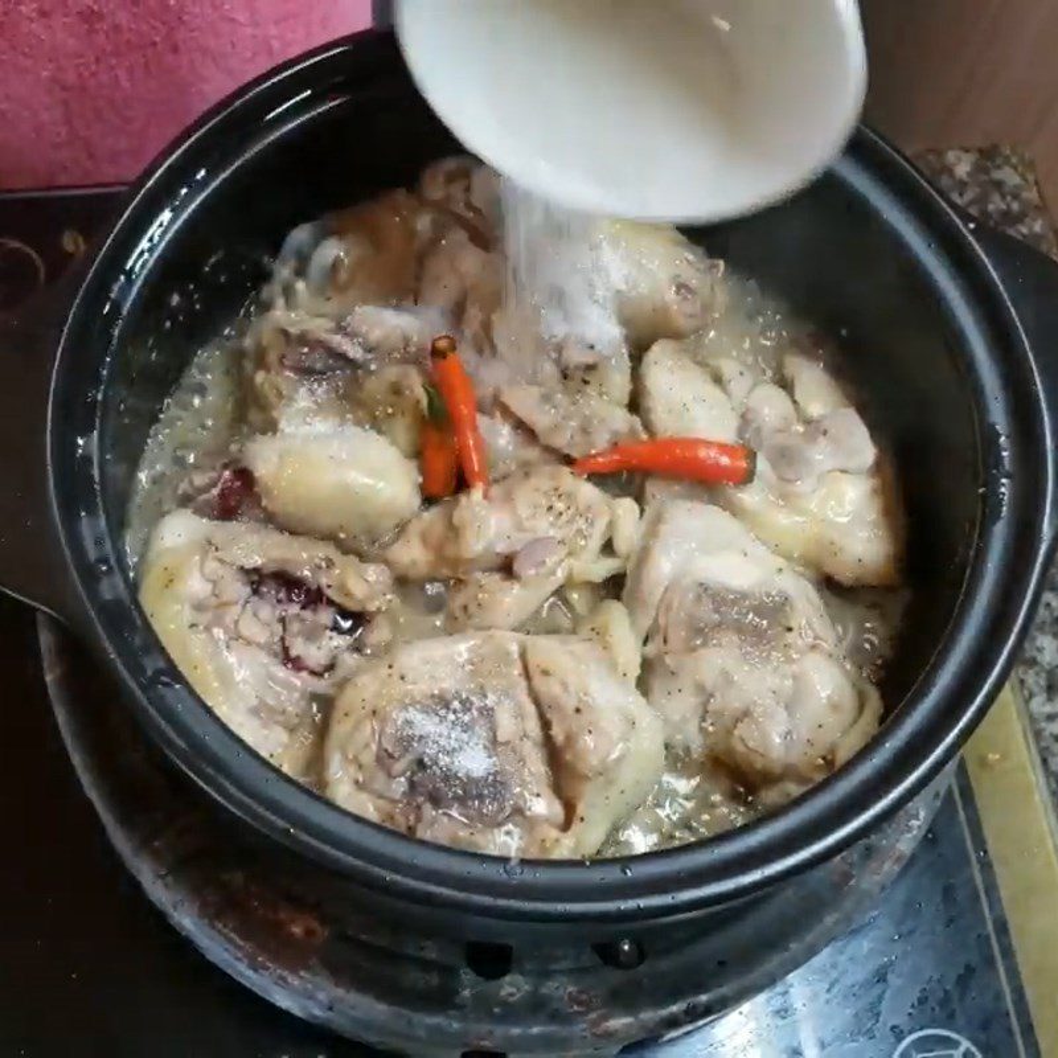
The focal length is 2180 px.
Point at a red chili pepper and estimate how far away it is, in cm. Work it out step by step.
Pixel: (676, 460)
Edge pixels: (578, 459), (755, 463)
Apparent span = √((755 - 578)² + (463 - 459)²) = 177 px
True span ≈ 4.7 cm
Distance from the camera = focal length · true span / apparent span = 2180 · 4.7 / 177 = 57.9 cm
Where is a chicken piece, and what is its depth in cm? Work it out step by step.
Pixel: (493, 743)
Edge pixels: (327, 735), (660, 751)
Apparent span = √((660 - 327)² + (751 - 735)²) = 333 px
True span ≈ 8.2 cm
Distance from the camera = focal length · true span / apparent span = 2180 · 8.2 / 333 = 53.7 cm
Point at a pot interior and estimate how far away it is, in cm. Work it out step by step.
Pixel: (792, 253)
Edge pixels: (78, 312), (1024, 458)
Apparent span = √((1024 - 78)² + (458 - 312)²) = 957 px
True span ≈ 25.1 cm
Distance from the camera = focal length · true span / apparent span = 2180 · 25.1 / 957 = 57.2 cm
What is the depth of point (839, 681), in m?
0.554
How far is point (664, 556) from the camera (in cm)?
56.7
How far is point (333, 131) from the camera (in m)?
0.589
